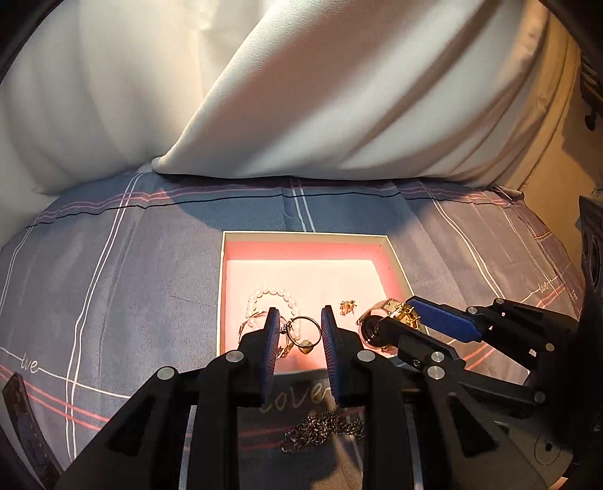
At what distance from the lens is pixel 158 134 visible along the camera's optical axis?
0.296 m

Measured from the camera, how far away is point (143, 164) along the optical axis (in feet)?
1.174

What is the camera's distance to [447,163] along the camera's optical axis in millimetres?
396

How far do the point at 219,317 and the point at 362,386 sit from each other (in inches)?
5.51

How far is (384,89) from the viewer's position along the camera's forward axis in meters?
0.194

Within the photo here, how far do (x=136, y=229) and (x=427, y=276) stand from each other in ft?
1.438

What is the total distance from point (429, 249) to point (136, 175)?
0.555 metres

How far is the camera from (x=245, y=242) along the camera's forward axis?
25.3 cm

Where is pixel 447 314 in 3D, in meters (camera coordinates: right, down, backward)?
(0.092, 0.038, -0.121)

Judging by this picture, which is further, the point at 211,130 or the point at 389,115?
the point at 389,115

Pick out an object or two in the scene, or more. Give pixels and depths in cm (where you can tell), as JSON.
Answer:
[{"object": "pink-lined jewelry box", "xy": [302, 238], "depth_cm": 26.2}, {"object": "small gold brooch", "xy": [348, 305], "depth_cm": 26.1}, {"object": "blue-grey bedsheet", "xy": [113, 283], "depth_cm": 22.0}, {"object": "pearl bracelet", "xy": [271, 298]}, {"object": "dark strap", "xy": [23, 422]}, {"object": "thin silver ring", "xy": [306, 332]}]

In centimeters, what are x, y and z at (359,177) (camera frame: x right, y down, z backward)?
(10.1, -13.2, -37.9)

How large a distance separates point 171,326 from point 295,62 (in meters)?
0.273

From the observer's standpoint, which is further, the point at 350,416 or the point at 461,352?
the point at 461,352

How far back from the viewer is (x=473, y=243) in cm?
36.9

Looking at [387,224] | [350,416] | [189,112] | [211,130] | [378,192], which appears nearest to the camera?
[350,416]

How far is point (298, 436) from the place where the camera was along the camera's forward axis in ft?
0.520

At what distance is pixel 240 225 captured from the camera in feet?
1.021
